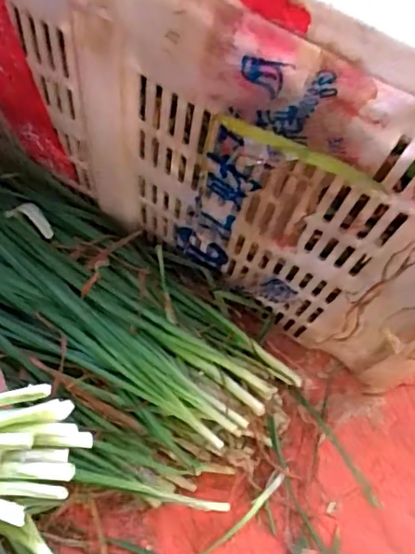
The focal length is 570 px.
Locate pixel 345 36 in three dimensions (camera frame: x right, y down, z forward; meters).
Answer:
(0.050, -0.089, 0.231)

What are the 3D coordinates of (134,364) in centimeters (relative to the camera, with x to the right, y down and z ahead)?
(-5.9, 7.1, 44.6)

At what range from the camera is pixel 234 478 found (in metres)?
0.477

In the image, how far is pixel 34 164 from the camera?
20.39 inches

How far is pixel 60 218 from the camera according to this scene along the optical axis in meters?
0.517

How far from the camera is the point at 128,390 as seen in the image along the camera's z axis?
0.448 metres

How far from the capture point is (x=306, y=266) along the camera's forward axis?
0.412m

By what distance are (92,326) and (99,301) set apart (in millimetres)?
21

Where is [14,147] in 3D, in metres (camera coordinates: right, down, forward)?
(-0.177, -0.117, 0.515)

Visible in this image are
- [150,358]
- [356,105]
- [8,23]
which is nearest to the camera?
[356,105]

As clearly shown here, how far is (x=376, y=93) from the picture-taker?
27.0 centimetres

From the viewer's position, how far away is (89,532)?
445 mm

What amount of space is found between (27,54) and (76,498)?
1.108 feet

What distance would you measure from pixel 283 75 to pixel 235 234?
153 millimetres

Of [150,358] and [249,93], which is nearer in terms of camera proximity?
[249,93]

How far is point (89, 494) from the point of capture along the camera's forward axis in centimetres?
45.0

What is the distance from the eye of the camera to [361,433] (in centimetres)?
51.5

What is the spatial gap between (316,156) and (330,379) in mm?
284

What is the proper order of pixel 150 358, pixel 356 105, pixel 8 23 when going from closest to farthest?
1. pixel 356 105
2. pixel 8 23
3. pixel 150 358

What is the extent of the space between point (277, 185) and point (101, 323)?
0.607ft

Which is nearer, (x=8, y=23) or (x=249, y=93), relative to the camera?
(x=249, y=93)

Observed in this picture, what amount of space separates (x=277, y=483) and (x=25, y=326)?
252 mm
